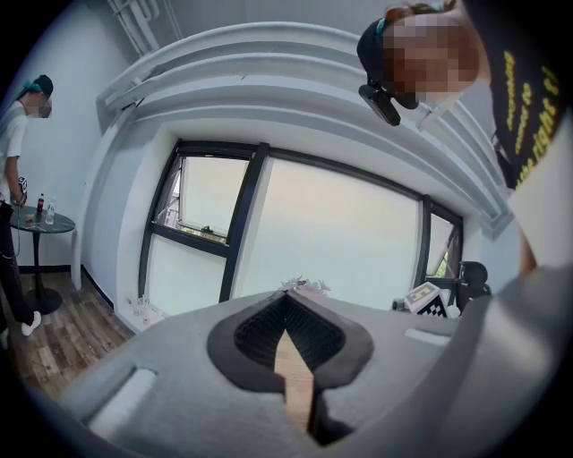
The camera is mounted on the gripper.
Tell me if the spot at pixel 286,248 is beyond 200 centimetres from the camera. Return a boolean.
false
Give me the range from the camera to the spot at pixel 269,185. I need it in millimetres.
around 1063 millimetres
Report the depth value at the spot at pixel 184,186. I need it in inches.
around 46.5 inches
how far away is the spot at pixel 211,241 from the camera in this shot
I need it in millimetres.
around 940 millimetres
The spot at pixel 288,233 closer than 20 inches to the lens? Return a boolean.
false
